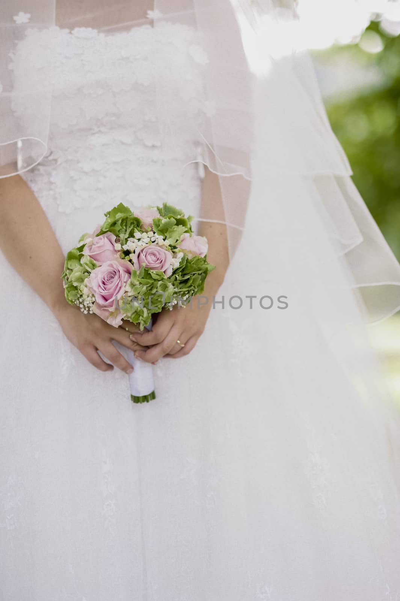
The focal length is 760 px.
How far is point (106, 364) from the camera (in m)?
1.17
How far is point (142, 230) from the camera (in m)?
1.11
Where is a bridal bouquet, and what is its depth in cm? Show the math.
Pixel: (136, 273)
Edge pixels: (131, 397), (165, 203)
Size in the image = √((165 − 131)² + (397 − 203)²) = 197 px
Real size ≈ 28.5 cm
Distance from the camera = focal length × real size / size in the image = 760 × 28.5 / 197 = 109.9 cm
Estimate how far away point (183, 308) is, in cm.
117.6
